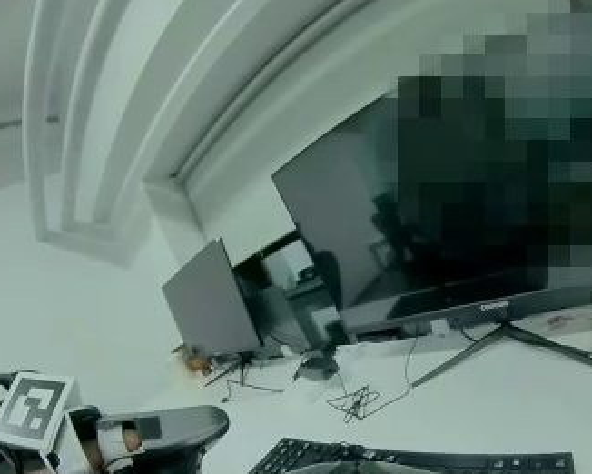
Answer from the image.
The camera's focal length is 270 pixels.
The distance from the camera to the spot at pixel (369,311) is 526 mm.
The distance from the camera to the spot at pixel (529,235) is 314 mm.
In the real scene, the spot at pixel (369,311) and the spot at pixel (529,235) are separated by 327 mm, point to point.
